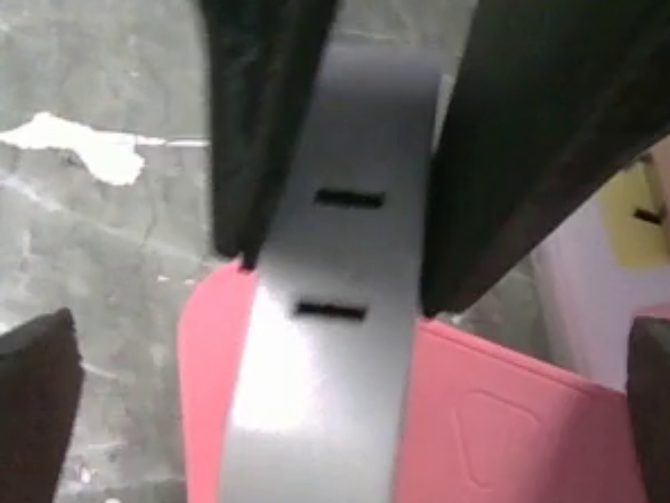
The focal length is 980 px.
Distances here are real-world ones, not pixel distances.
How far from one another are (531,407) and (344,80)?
2.78 inches

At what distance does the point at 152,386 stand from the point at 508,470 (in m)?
0.085

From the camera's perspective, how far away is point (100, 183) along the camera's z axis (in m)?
0.220

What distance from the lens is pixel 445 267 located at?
0.099 metres

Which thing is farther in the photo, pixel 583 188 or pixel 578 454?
pixel 578 454

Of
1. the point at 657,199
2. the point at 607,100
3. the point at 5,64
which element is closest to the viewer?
the point at 607,100

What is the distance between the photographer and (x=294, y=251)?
0.320ft

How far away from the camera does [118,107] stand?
0.753 feet

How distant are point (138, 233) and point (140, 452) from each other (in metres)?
0.048

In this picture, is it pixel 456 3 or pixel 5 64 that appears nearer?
pixel 5 64

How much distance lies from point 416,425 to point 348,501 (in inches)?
2.29

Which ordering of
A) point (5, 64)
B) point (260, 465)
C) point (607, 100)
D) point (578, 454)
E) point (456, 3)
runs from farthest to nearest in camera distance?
point (456, 3) → point (5, 64) → point (578, 454) → point (260, 465) → point (607, 100)

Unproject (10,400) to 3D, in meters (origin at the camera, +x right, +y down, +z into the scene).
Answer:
(-0.041, 0.019, 0.128)

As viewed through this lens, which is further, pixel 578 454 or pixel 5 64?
pixel 5 64

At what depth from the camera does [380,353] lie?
9.5 cm

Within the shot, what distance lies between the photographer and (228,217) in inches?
3.74

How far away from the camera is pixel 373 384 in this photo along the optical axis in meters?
0.094

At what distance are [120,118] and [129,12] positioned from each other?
3.1 cm

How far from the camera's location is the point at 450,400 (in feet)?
0.495

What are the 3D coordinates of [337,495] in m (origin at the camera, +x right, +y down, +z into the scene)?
(0.000, 0.023, 0.092)

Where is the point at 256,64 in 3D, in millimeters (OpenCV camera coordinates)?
(-6, -14, 73)

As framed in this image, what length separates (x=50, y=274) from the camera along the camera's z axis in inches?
8.27

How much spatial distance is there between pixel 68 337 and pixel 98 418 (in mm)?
48
